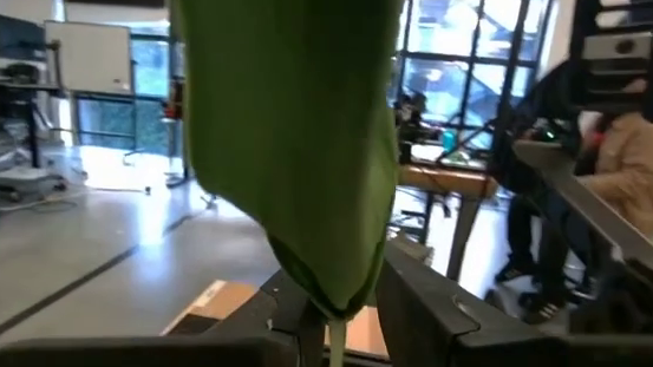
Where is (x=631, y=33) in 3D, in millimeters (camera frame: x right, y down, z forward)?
(134, -66, 173)

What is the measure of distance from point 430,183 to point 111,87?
4.465m

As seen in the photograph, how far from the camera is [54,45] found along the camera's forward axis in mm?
3234

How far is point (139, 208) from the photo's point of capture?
127.45 inches

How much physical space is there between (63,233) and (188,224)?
2.780 ft

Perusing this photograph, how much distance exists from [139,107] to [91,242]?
2.648m

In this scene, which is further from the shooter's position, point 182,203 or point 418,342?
point 182,203

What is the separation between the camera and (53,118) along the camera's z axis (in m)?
4.621

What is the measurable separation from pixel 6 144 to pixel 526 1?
4.238 meters

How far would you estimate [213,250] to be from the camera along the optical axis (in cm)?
254.4

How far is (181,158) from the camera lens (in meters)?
4.580

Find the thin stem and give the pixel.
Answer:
(334, 361)

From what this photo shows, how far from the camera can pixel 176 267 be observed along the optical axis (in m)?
2.270

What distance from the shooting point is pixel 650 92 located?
0.541 feet

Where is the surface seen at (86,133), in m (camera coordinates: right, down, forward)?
(-3.045, -0.630, 4.746)

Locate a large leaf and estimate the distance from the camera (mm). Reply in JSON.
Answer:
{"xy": [286, 131], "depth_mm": 59}

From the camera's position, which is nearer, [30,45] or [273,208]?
[273,208]

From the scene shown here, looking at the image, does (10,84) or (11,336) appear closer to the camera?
(11,336)

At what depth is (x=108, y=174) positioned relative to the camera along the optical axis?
4.055 meters
